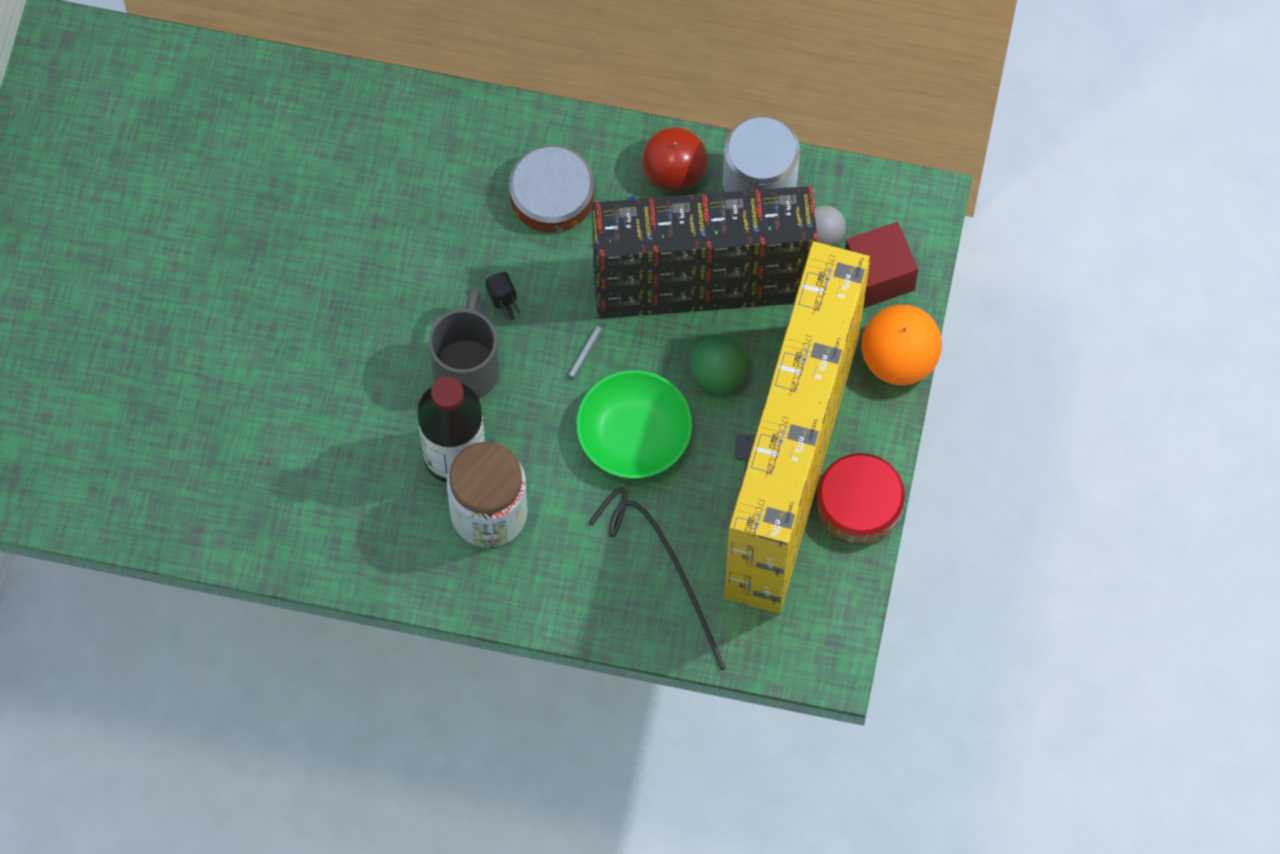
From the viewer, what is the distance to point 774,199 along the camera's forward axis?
3857 mm

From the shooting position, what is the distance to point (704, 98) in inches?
179.86

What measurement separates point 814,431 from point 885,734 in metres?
0.85

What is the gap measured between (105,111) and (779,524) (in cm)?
87.3

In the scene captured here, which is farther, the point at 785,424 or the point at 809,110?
the point at 809,110

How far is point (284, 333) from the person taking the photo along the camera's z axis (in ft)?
13.04

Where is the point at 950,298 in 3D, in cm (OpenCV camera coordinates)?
(36.4, -15.1, 468.1)

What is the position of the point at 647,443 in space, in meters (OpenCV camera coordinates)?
(0.007, 0.016, 3.931)

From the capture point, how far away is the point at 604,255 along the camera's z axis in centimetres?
383.5

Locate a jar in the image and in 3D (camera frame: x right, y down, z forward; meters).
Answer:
(487, 494), at (-0.145, 0.064, 3.802)

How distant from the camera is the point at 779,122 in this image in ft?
12.92

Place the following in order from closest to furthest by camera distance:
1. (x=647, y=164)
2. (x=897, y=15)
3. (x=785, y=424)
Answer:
1. (x=785, y=424)
2. (x=647, y=164)
3. (x=897, y=15)

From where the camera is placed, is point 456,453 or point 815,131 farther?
point 815,131

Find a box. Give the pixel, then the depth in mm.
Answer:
[795, 427], 3718 mm

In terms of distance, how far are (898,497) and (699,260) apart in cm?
30.0

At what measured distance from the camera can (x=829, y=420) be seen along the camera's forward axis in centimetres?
382.8

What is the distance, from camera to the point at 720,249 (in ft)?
12.61

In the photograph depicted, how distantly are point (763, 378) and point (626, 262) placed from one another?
8.08 inches

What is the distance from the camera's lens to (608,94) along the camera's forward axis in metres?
4.61
